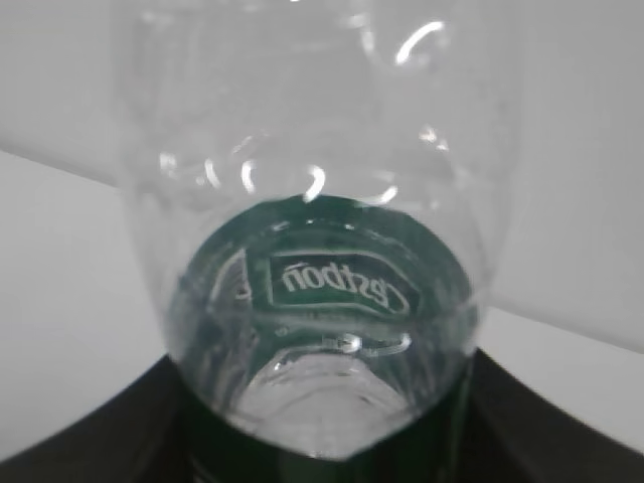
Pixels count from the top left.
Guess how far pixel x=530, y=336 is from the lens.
18.1 inches.
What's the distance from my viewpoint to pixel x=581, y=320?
19.8 inches.
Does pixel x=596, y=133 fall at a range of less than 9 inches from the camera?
No.
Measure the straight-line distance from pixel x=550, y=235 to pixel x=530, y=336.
3.8 inches.
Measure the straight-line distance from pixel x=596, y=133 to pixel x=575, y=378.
8.2 inches.
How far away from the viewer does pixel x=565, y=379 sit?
16.3 inches.
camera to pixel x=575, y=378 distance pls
16.4 inches.
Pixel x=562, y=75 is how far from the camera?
16.1 inches.
